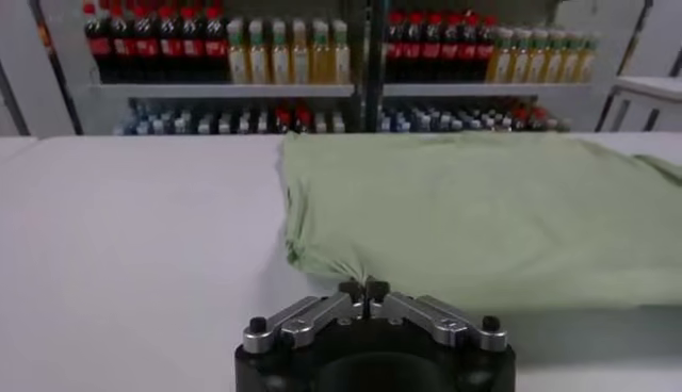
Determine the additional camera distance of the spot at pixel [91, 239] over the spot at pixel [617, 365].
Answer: 0.097 m
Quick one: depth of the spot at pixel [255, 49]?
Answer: 1.194 m
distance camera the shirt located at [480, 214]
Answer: 0.407 m
